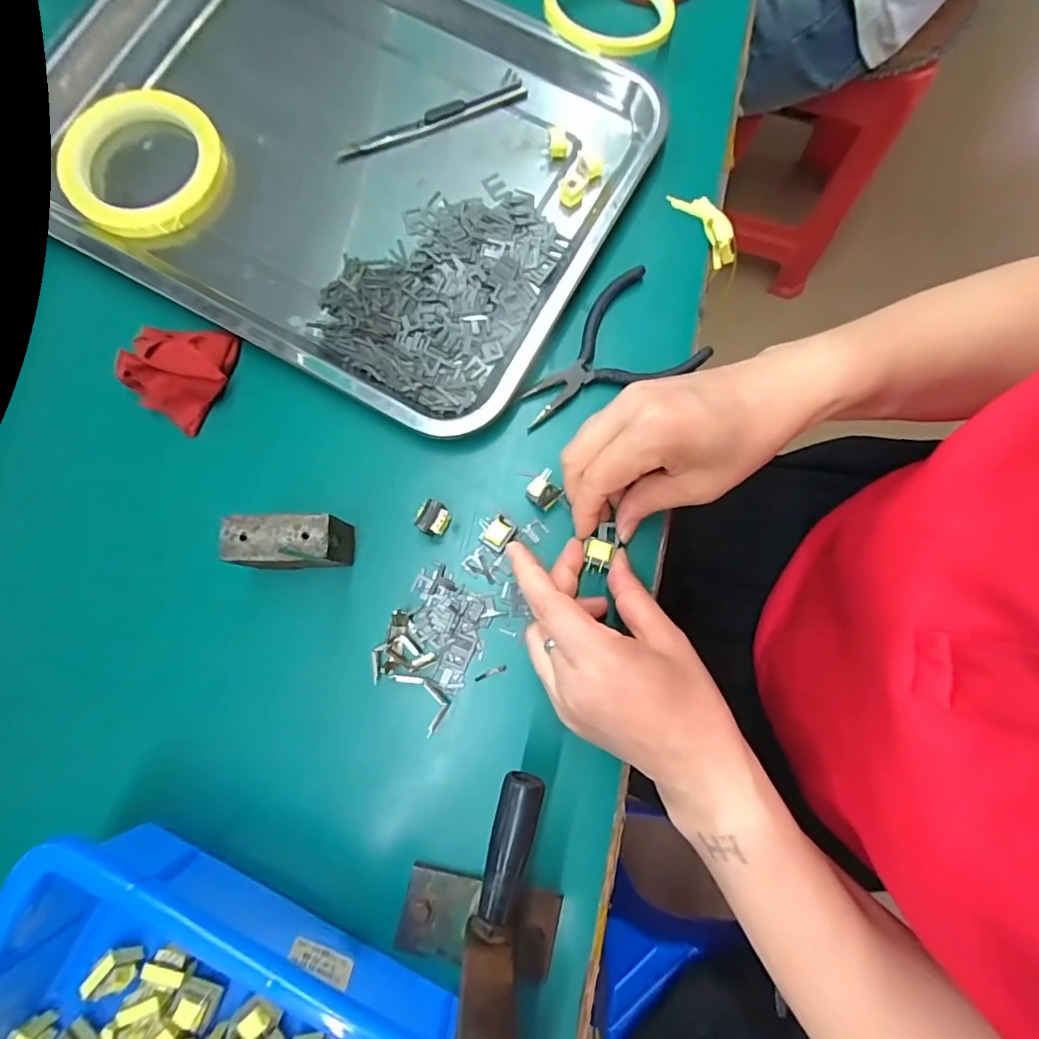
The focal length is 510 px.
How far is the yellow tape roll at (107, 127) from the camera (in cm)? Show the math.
Opposite edges: (56, 163), (227, 163)
Actual size across the line of sight ≈ 11.6 cm
Apparent size = 227 − 56 = 171 px
Depth = focal length × actual size ÷ apparent size = 510 × 11.6 ÷ 171 = 34.6 cm
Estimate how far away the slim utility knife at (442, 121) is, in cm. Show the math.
Opposite edges: (336, 156), (525, 87)
Actual size across the line of sight ≈ 14.1 cm
Apparent size = √((525 − 336)² + (156 − 87)²) = 201 px
Depth = focal length × actual size ÷ apparent size = 510 × 14.1 ÷ 201 = 35.8 cm
